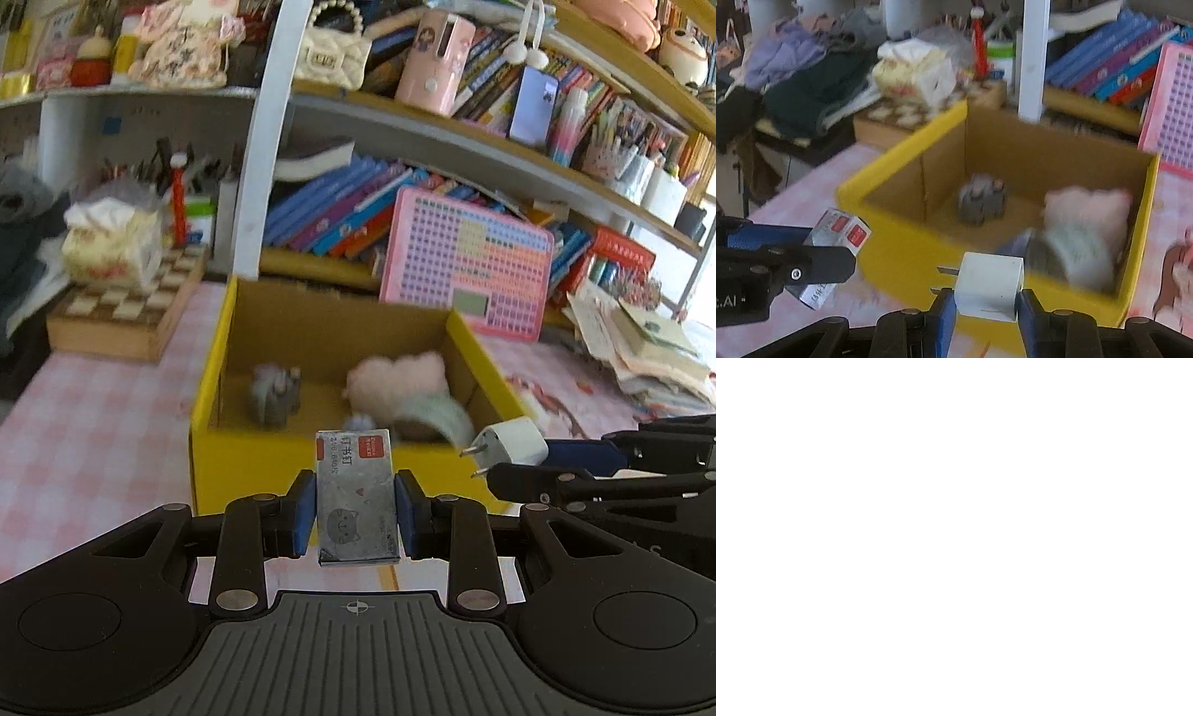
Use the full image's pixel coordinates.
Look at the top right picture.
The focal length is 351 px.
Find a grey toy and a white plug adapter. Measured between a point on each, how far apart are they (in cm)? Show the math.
Grey toy: at (982, 200), depth: about 40.0 cm
White plug adapter: at (990, 284), depth: about 13.9 cm
Gap in the image plane: about 4.4 cm
Depth gap = 40.0 - 13.9 = 26.1 cm
Straight-line distance = sqrt(gap in the image plane^2 + depth gap^2) = sqrt(4.4^2 + 26.1^2) = 26.5 cm
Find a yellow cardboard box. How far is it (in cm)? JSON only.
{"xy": [898, 249], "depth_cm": 27.1}
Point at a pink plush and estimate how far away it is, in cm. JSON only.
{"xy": [1090, 202], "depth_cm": 34.3}
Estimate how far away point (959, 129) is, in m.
0.42
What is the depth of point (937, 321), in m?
0.10
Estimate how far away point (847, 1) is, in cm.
98.9
